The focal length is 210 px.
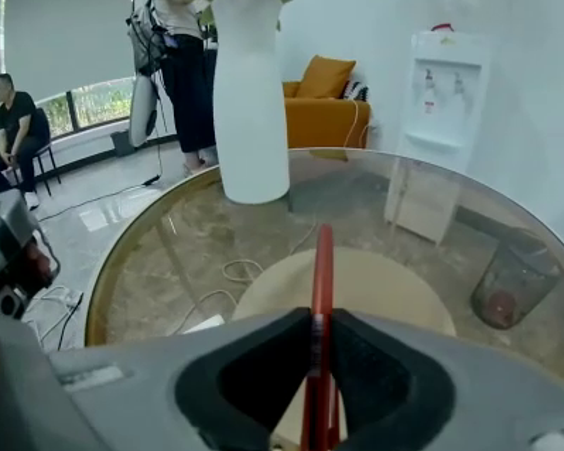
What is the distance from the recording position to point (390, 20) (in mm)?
741

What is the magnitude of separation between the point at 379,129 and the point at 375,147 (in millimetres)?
121

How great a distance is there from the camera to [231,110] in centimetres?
21.9

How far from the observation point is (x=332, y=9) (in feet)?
3.166

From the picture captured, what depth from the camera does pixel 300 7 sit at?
114.9 centimetres

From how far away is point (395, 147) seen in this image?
1.076 metres

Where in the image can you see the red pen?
[322, 299]

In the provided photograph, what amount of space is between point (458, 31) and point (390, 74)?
54.4cm

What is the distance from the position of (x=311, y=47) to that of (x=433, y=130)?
1.193 metres

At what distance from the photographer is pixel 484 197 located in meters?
0.275

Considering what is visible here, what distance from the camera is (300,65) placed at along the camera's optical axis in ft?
4.615

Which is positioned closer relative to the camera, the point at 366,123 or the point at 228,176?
the point at 228,176

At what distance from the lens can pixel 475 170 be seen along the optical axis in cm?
75.0

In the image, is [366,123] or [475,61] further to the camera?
[366,123]

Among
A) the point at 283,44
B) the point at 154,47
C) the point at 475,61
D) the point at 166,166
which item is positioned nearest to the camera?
the point at 475,61

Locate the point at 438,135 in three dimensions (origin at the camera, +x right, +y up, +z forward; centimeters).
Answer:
(58.4, 33.7, 62.0)

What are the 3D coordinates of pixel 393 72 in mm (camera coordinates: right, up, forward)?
(586, 837, 883)

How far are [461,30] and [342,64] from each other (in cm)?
72.8
